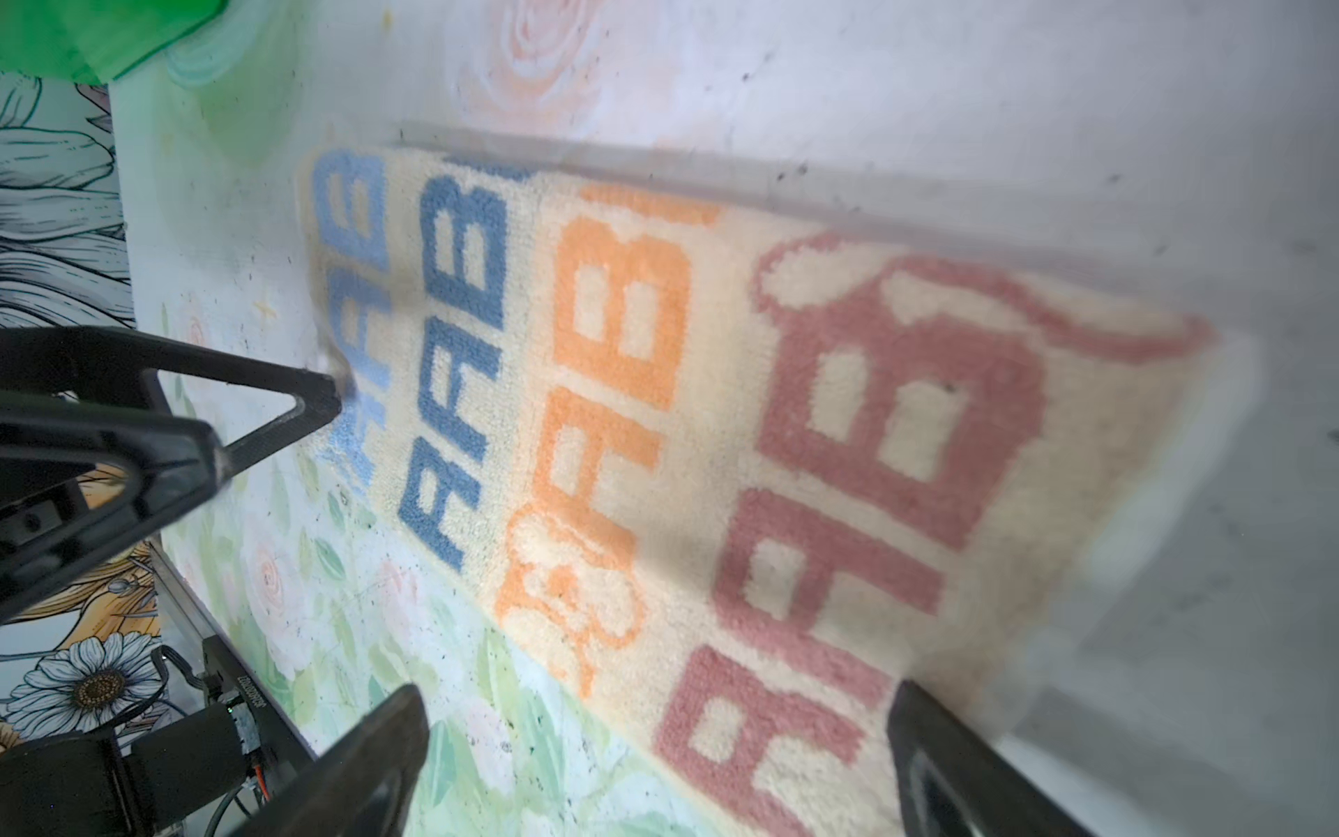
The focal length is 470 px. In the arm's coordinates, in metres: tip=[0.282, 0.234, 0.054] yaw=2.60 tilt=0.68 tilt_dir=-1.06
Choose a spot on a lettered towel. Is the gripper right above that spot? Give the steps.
Lettered towel: pixel (764, 455)
Where the gripper would land: (715, 645)
Error right in the image ≈ 0.012 m
Error up in the image ≈ 0.046 m
Image right, in the arm's axes = (cos(yaw), sin(yaw)) = (cos(2.60), sin(2.60)) = (-0.857, 0.516)
Image up, in the arm's axes = (-sin(yaw), cos(yaw)) = (-0.516, -0.857)
Move = error right * image right + error up * image up = 0.012 * (-0.857, 0.516) + 0.046 * (-0.516, -0.857) = (-0.034, -0.033) m
Goal = tip + move = (0.282, 0.234) + (-0.034, -0.033) = (0.248, 0.201) m
Length of the move = sqrt((-0.034)^2 + (-0.033)^2) = 0.047 m
Lined up (within 0.02 m)? 0.047 >= 0.02, so no
